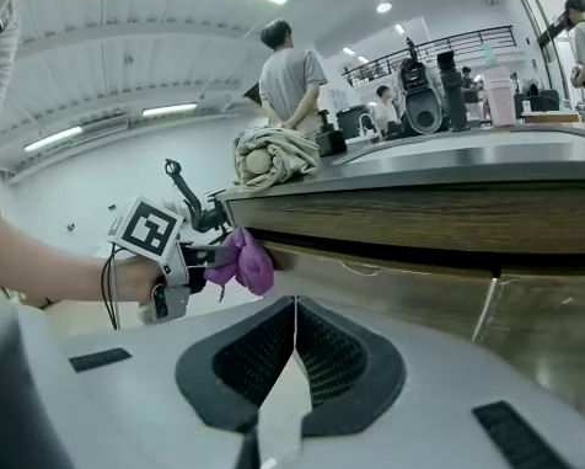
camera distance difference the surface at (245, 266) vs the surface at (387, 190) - 17 centimeters
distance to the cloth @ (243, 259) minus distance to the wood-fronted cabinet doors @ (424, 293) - 15 centimeters
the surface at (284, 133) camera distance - 19 centimeters
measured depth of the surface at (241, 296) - 131 centimeters
